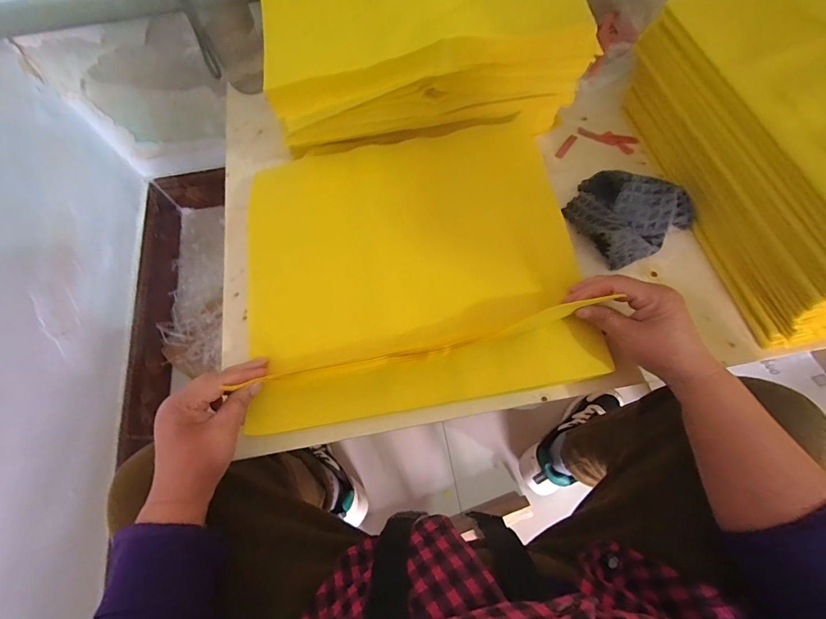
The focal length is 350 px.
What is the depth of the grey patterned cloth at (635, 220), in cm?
41.8
